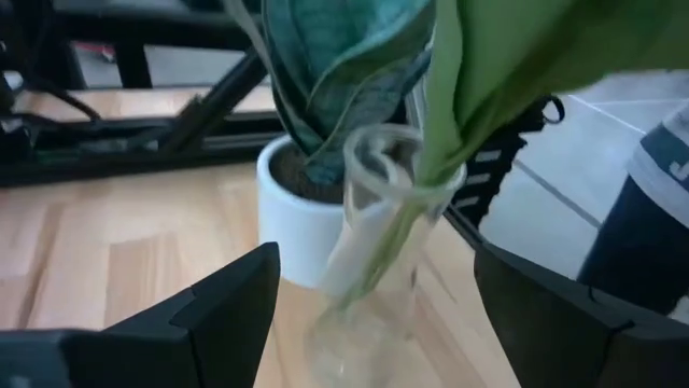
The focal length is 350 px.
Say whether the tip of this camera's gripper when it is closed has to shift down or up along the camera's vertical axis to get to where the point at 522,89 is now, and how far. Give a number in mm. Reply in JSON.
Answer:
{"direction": "up", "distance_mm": 43}

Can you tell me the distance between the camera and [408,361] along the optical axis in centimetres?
21.3

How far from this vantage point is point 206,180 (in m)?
0.316

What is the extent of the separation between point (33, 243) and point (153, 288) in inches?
3.71

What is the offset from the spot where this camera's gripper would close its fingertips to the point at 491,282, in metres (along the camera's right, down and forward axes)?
(0.030, 0.005, -0.014)

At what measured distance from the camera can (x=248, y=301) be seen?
0.080m

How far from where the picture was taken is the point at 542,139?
2.473 meters

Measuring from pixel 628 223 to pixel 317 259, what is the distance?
22.84 inches

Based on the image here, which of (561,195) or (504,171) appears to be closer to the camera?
(504,171)

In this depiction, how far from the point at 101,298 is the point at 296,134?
159 mm

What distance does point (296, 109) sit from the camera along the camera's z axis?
18.7 centimetres

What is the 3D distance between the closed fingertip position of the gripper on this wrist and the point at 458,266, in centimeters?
19.2

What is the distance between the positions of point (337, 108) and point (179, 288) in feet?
0.515

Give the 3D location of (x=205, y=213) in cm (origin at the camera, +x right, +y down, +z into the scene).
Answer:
(-11.6, 1.4, 28.3)

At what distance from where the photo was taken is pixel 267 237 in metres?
0.241

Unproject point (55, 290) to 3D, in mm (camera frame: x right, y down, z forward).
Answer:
(-181, 58, 213)

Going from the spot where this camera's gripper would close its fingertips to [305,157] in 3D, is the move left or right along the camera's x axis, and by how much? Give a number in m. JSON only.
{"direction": "left", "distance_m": 0.036}

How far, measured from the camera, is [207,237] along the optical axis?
26.5 centimetres

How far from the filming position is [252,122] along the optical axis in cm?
35.6

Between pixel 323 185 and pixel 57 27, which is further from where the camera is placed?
pixel 57 27

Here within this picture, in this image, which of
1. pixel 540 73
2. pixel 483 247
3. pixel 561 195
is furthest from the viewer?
pixel 561 195

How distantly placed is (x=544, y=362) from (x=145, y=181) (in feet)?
1.045

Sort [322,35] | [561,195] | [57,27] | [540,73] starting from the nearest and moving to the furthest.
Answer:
1. [540,73]
2. [322,35]
3. [57,27]
4. [561,195]

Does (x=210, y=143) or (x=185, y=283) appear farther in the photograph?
(x=210, y=143)

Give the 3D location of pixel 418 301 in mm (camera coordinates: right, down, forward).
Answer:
(51, 74, 249)

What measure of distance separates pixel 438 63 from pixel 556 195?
2203 mm

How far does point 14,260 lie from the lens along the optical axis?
0.225 metres
